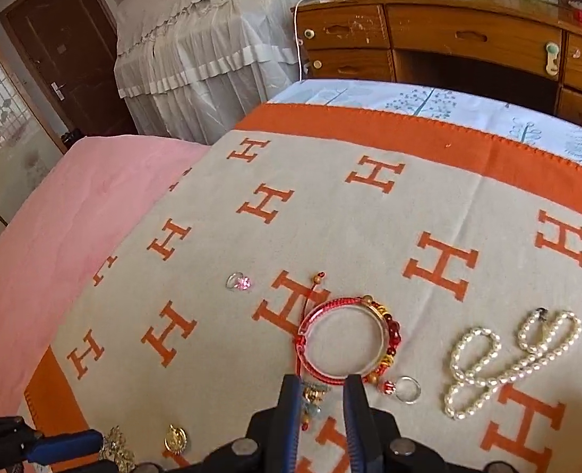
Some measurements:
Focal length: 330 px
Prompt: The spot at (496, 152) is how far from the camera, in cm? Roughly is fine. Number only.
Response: 27

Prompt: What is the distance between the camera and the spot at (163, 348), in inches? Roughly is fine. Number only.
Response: 9

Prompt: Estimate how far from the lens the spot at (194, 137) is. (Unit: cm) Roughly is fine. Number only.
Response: 168

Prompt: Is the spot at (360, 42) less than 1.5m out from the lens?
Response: yes

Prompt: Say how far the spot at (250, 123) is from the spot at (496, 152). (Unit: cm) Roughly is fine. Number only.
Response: 32

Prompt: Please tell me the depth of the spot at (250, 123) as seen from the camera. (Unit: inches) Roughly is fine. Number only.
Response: 18

